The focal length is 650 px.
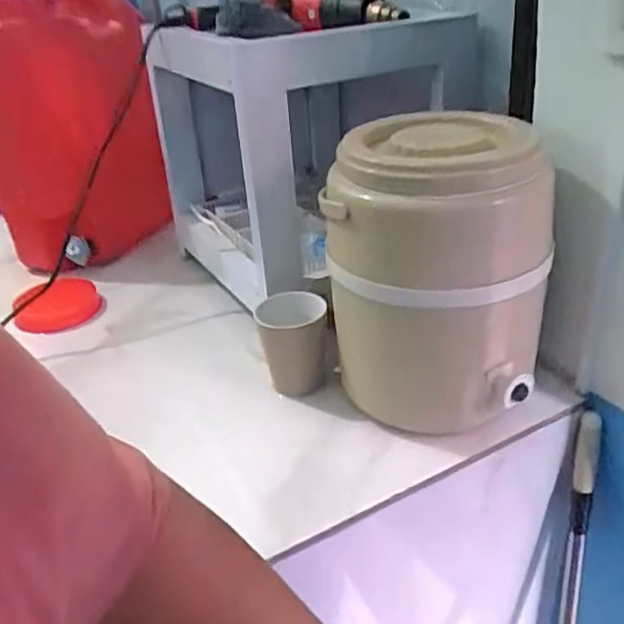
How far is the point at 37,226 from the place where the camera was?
1.018 meters

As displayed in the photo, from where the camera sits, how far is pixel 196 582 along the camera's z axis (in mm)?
367

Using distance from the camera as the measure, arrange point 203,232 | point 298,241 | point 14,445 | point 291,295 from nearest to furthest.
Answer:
point 14,445, point 291,295, point 298,241, point 203,232

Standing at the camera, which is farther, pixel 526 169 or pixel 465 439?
pixel 465 439

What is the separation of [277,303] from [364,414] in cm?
16.4

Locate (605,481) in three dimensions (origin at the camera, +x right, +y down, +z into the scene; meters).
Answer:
(0.317, 0.183, 0.703)

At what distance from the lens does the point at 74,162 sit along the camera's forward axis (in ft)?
3.138

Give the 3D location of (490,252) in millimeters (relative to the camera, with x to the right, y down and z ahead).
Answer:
(168, -56, 611)

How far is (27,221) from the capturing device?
1.014 m

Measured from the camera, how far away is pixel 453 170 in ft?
1.789

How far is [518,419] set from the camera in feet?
2.154

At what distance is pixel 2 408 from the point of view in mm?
201

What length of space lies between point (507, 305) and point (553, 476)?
285 millimetres

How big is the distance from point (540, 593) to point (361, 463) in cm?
33.9

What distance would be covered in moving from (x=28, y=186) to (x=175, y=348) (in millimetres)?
370

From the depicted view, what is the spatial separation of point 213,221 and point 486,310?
51.6cm

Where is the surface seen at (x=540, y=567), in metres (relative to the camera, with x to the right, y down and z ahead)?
(0.276, 0.310, 0.788)

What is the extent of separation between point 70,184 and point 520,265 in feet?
2.226

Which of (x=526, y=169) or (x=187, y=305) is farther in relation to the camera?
(x=187, y=305)

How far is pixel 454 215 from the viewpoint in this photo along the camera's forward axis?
0.571 metres

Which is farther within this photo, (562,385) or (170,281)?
(170,281)

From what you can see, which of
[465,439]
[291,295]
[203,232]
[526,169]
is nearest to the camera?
[526,169]

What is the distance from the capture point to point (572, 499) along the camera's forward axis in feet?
2.408
